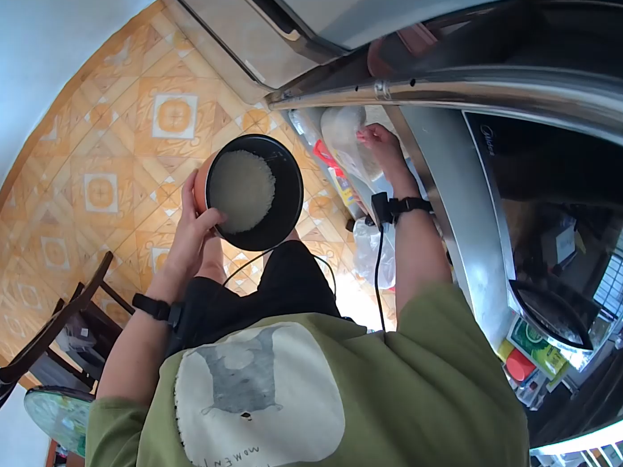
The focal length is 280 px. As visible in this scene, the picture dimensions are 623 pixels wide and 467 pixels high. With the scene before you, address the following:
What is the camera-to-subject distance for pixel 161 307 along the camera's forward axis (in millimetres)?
331

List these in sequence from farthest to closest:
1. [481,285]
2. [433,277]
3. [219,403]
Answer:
[481,285], [433,277], [219,403]

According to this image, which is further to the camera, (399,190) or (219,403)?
(399,190)

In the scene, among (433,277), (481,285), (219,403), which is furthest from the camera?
(481,285)

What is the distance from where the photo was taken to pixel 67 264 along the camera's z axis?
1.03m

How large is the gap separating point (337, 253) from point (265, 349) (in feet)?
3.85

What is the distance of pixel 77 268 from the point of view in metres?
1.05

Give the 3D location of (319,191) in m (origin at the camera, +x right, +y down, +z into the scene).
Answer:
(0.039, -0.200, 1.315)

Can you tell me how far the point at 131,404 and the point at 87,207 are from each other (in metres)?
1.15

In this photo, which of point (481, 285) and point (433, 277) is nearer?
point (433, 277)

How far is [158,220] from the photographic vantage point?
3.607 ft

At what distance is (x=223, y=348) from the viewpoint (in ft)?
0.91

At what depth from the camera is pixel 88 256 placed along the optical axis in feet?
3.45

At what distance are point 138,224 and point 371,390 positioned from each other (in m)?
1.23

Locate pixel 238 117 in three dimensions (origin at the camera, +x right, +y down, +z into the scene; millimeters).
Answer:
(-296, -485, 1043)

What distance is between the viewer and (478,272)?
1.407 ft

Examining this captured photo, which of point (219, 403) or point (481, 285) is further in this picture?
point (481, 285)

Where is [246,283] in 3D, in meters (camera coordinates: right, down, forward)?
(-0.322, 0.250, 1.338)

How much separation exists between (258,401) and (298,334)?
0.295 feet

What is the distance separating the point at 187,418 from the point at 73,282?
148.7cm

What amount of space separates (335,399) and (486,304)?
46.5cm

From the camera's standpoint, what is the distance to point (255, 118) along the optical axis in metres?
1.07

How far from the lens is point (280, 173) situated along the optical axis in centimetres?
52.1
